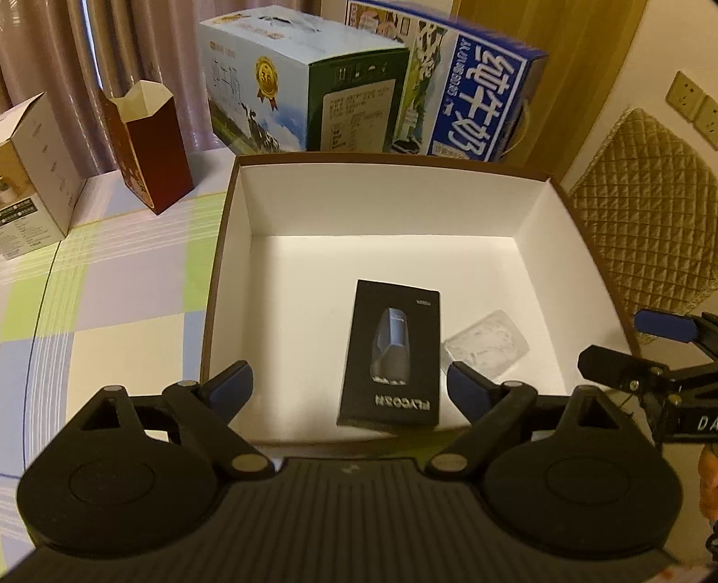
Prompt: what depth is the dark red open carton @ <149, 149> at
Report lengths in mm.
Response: approx. 307 mm

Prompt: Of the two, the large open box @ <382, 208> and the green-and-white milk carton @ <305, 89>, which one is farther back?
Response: the large open box

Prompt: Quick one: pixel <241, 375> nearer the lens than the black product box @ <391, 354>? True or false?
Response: true

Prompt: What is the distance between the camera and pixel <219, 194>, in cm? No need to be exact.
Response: approx. 41 cm

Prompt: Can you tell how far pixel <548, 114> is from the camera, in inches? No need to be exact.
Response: approx. 23 in

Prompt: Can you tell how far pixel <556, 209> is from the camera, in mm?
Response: approx. 328 mm

